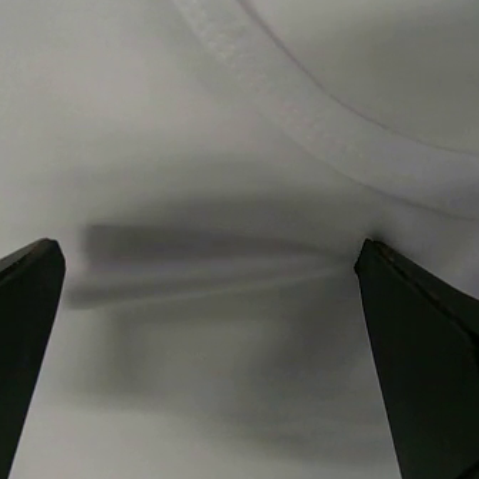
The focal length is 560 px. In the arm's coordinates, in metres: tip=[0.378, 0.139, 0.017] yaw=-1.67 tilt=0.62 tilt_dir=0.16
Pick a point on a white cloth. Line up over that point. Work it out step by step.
White cloth: pixel (7, 74)
Spot straight below the gripper: (211, 249)
Gap right in the image ≈ -0.054 m
Gap up in the image ≈ 0.047 m
Image right, in the arm's axes = (cos(yaw), sin(yaw)) = (cos(-1.67), sin(-1.67)) = (-0.099, -0.995)
Image up, in the arm's axes = (-sin(yaw), cos(yaw)) = (0.995, -0.099)
Move = gap right × image right + gap up × image up = -0.054 × (-0.099, -0.995) + 0.047 × (0.995, -0.099) = (0.052, 0.049) m
Target = tip + move = (0.378, 0.139) + (0.052, 0.049) = (0.430, 0.188) m
Distance to move = √(0.052² + 0.049²) = 0.071 m
Lined up before the move (within 0.02 m)? 0.071 ≥ 0.02, so no
